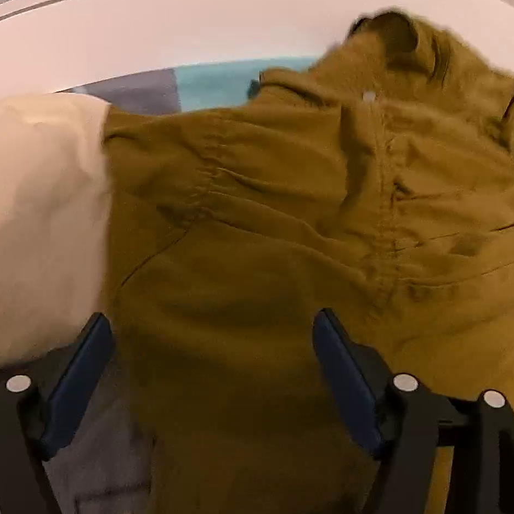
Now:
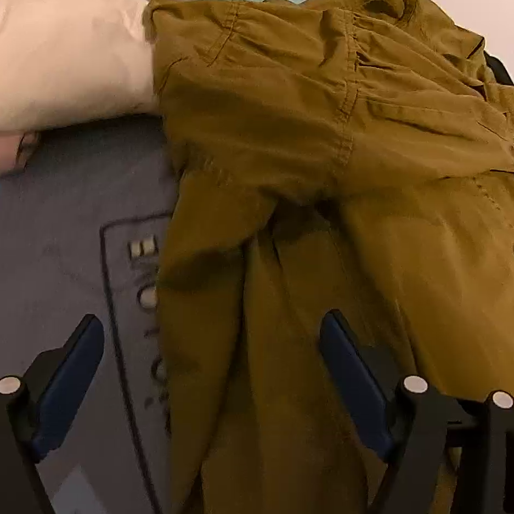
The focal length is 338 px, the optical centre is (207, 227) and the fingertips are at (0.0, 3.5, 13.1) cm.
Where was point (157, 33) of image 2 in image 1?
[113, 178]
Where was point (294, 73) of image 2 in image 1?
[305, 234]
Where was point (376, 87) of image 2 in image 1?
[419, 234]
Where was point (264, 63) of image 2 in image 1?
[262, 221]
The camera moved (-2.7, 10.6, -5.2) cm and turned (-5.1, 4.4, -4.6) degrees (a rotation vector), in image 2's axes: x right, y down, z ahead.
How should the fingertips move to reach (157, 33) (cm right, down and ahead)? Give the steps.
Match in image 1: (113, 178)
Lens distortion: too large to triangulate
Estimated depth ≈ 22.4 cm
Right of the camera ≈ -3.8 cm
Down from the camera ≈ -14.7 cm
From the fingertips = (right, down, depth) - fingertips = (-3.8, -14.7, 22.4) - (0.0, 3.5, 13.1) = (-3.8, -18.2, 9.3) cm
Between the fingers? no
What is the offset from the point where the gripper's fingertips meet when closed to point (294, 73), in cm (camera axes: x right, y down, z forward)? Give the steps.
Match in image 1: (305, 234)
Lens distortion: too large to triangulate
Estimated depth ≈ 20.5 cm
Right of the camera ≈ 5.9 cm
Down from the camera ≈ -10.4 cm
From the fingertips = (right, down, depth) - fingertips = (5.9, -10.4, 20.5) - (0.0, 3.5, 13.1) = (5.9, -13.9, 7.4) cm
Between the fingers? no
